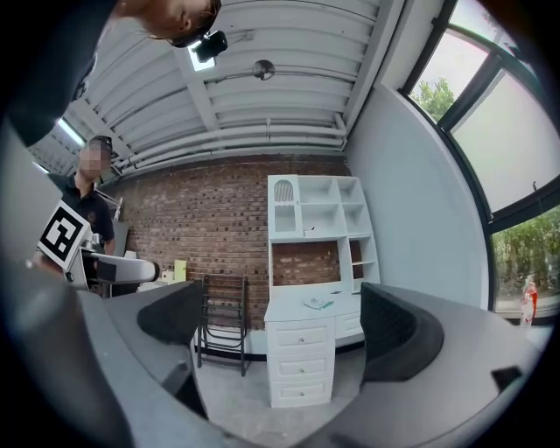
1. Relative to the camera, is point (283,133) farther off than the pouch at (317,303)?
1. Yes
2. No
1
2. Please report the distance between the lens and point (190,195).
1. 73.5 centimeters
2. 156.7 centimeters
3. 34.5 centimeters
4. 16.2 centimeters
2
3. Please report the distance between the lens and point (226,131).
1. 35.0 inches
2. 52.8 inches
2
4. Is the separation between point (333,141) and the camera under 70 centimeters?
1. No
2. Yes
1
